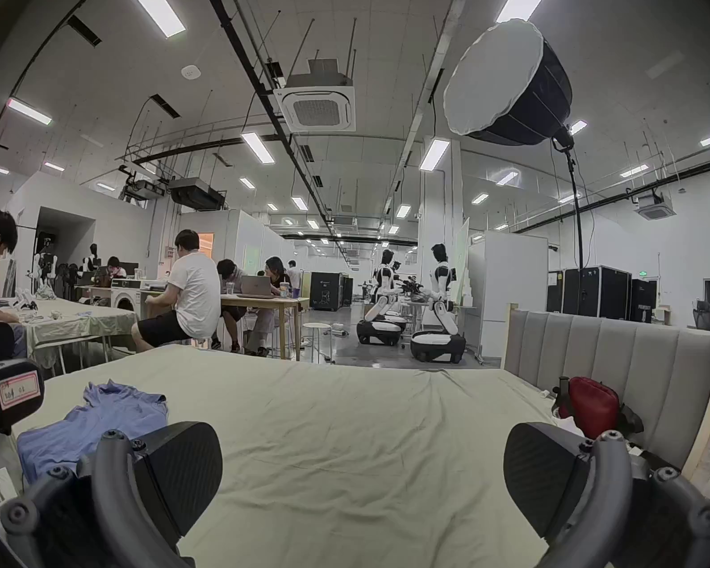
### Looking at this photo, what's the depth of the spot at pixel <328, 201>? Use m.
Estimated at 8.746 m.

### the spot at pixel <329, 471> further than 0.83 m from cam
no

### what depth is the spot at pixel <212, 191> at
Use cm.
628.1 cm from the camera.

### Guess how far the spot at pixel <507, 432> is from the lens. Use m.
Its depth is about 0.575 m.

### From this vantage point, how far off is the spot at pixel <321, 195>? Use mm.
I'd say 8579 mm.

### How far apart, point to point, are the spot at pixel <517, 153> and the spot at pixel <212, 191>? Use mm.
roughly 8617 mm

